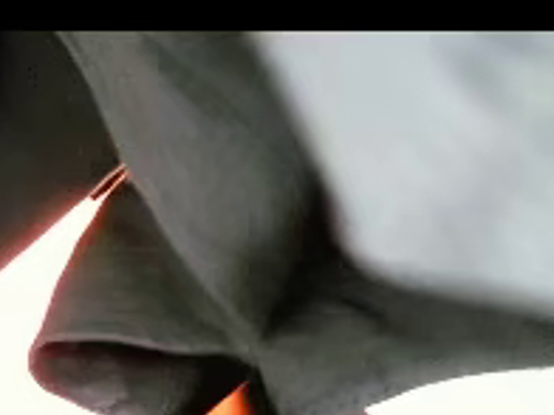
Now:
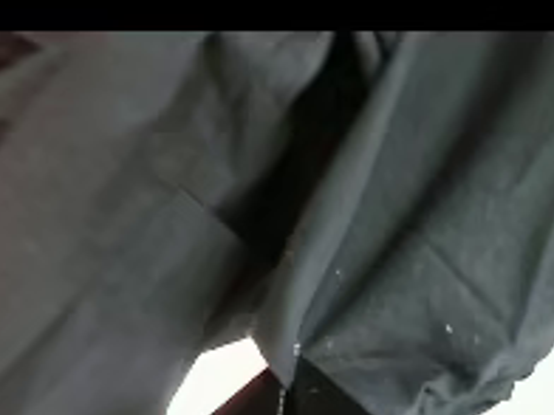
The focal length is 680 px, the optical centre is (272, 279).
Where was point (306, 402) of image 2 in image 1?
on the gripper
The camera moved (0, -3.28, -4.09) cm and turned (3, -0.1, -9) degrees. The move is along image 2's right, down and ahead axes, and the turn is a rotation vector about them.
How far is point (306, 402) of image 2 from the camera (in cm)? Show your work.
Same point in image 1: it moves with the camera, so can't triangulate
Estimated depth ≈ 14.4 cm
